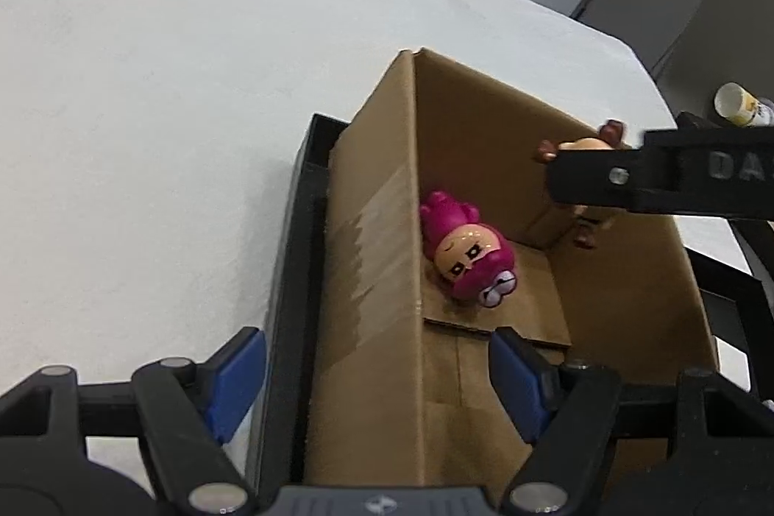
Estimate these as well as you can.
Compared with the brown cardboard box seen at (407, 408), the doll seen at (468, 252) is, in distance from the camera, farther.
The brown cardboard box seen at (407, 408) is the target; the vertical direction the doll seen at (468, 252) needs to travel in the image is down.
